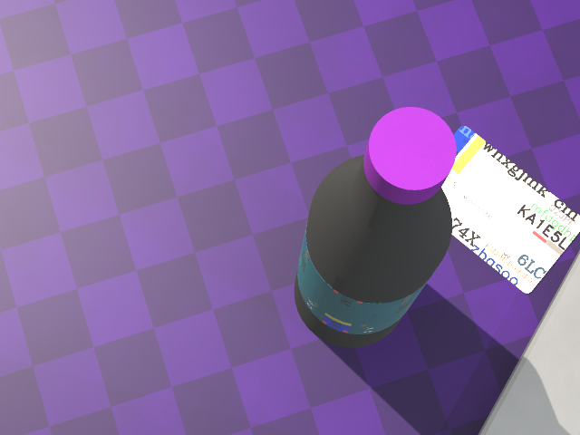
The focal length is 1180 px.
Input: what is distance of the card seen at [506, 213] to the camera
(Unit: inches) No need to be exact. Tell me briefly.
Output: 25 inches, roughly.
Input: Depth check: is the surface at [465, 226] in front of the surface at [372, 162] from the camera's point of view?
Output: No.
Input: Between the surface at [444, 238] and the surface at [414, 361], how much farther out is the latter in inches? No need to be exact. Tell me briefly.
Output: The surface at [414, 361] is 5 inches farther back.
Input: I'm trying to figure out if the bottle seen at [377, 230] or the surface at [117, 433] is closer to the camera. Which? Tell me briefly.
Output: The closer one is the bottle seen at [377, 230].
